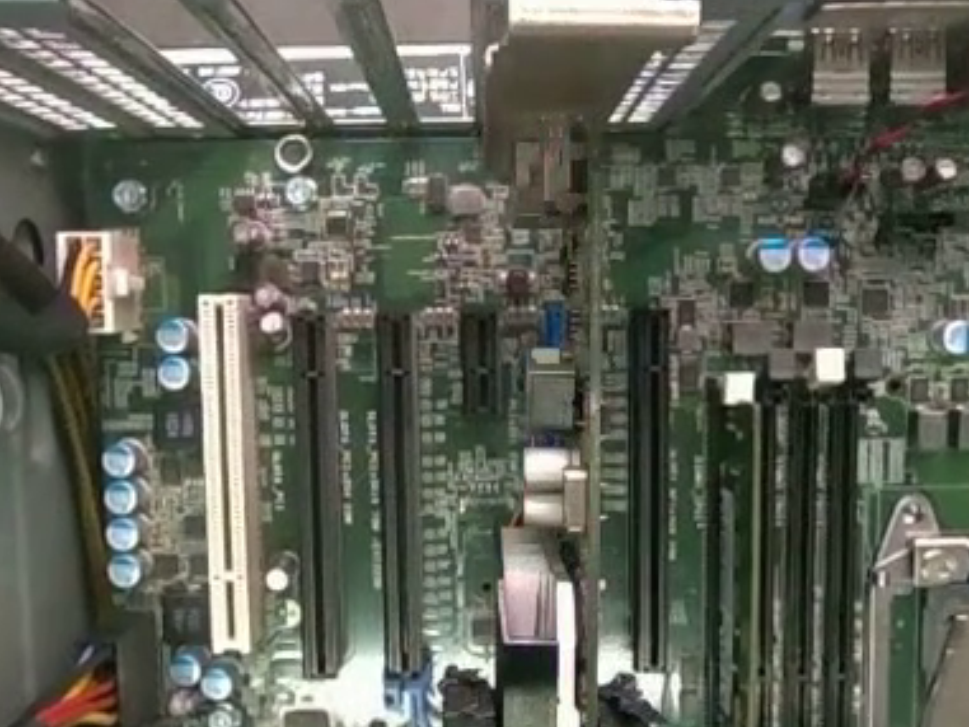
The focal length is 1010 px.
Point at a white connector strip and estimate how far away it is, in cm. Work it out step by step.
Position in the image: (225, 313)
Endpoints: (224, 295), (238, 648)
Span in the image = sqrt((238 - 224)**2 + (648 - 295)**2) = 353 px
Physical span ~ 8.4 cm
Depth = focal length * physical span / span in the image = 1010 * 8.4 / 353 = 24.0 cm
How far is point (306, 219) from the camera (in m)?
0.245
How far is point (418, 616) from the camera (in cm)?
25.1
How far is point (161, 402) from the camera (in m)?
0.245
